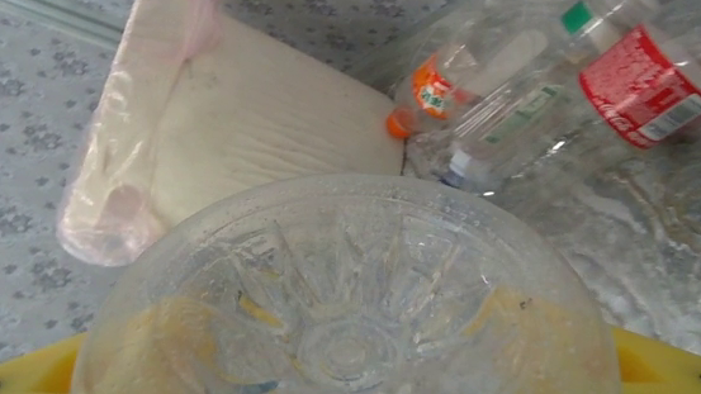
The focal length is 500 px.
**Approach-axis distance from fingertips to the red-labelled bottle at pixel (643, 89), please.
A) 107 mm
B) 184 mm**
B

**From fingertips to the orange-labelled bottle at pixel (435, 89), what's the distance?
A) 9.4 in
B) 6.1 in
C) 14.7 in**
C

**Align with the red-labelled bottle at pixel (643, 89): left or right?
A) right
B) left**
A

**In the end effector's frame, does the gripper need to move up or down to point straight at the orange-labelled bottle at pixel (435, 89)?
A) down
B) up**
A

